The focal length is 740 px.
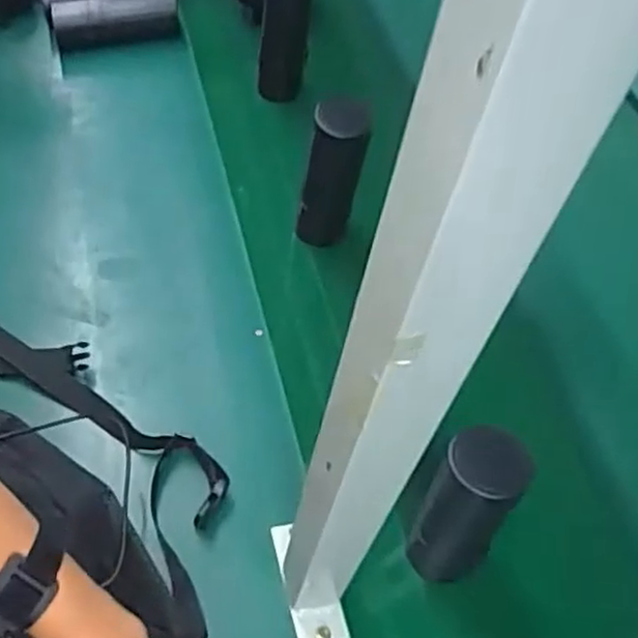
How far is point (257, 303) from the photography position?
768 mm

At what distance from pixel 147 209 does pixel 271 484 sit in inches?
14.24

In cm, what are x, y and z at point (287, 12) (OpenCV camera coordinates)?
(-4.3, -34.0, 86.0)

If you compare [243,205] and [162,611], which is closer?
[162,611]

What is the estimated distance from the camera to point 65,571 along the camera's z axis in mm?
413

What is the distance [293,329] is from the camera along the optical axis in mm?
783

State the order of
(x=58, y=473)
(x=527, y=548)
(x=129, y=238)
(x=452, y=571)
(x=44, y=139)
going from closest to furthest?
(x=58, y=473) → (x=452, y=571) → (x=527, y=548) → (x=129, y=238) → (x=44, y=139)

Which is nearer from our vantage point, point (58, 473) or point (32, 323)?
point (58, 473)

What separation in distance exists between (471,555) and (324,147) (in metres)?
0.375

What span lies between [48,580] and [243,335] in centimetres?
37.1

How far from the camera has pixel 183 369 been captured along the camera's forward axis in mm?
707

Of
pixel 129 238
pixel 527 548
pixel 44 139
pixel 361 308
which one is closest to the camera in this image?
pixel 361 308

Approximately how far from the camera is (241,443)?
0.663 meters

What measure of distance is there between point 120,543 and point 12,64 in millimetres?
715

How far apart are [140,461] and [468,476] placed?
29.5cm

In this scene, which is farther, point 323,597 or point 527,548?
point 527,548

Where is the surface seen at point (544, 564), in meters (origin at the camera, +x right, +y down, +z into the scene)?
(0.187, 0.216, 0.694)

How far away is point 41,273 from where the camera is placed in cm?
75.7

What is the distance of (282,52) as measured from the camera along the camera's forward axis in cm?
89.9

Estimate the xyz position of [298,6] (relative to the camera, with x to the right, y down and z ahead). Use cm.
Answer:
(-3.1, -34.4, 85.6)

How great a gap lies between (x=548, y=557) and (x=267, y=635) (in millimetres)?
262

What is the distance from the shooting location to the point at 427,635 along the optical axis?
2.213 ft

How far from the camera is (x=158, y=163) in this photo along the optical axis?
2.845 feet
